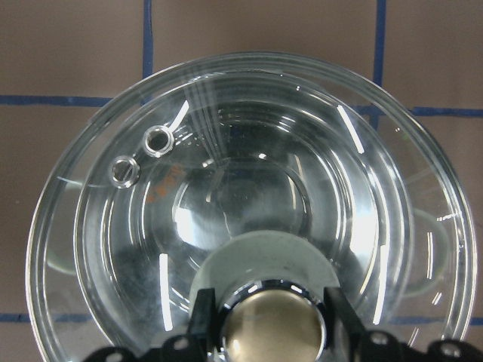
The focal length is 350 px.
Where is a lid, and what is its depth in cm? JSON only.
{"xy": [223, 147], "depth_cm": 21.5}
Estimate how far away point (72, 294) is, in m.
0.192
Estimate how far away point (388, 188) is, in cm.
20.6
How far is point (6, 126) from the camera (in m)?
0.362
